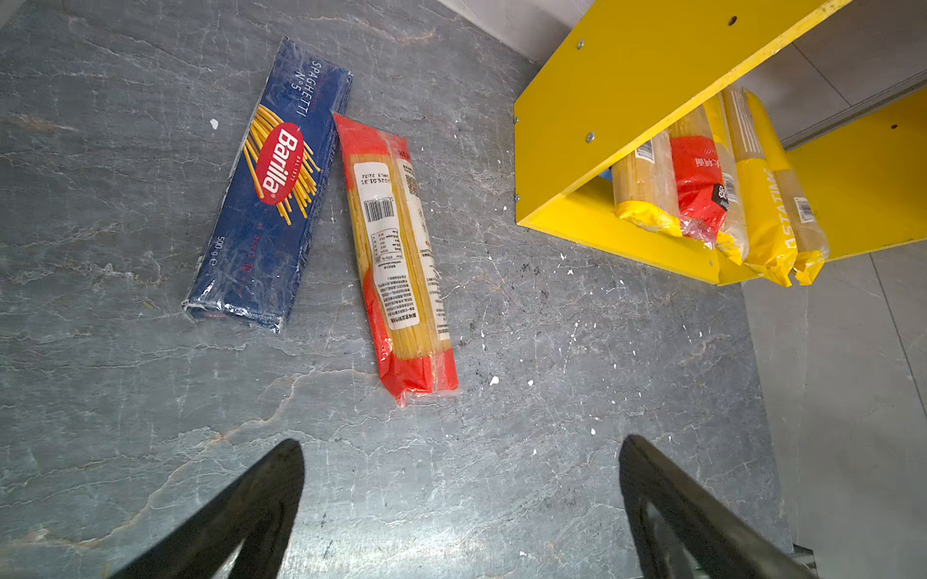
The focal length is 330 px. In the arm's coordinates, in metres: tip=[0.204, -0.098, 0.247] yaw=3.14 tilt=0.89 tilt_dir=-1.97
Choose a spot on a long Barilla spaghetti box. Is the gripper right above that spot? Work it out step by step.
Long Barilla spaghetti box: pixel (252, 264)
Spot straight below the gripper: (344, 417)
Gap right in the picture ≈ -0.089 m
Gap up in the picture ≈ 0.113 m
Picture right, in the arm's axes = (cos(yaw), sin(yaw)) = (cos(3.14), sin(3.14)) = (-1.000, 0.002)
Picture up, in the arm's axes = (-sin(yaw), cos(yaw)) = (-0.002, -1.000)
Move = gap right × picture right + gap up × picture up = -0.089 × (-1.000, 0.002) + 0.113 × (-0.002, -1.000) = (0.089, -0.113) m
Target = tip + move = (0.204, -0.098) + (0.089, -0.113) = (0.293, -0.211) m
Length of the move = √(0.089² + (-0.113)²) = 0.144 m
Lined up (within 0.02 m)? 0.144 ≥ 0.02, so no
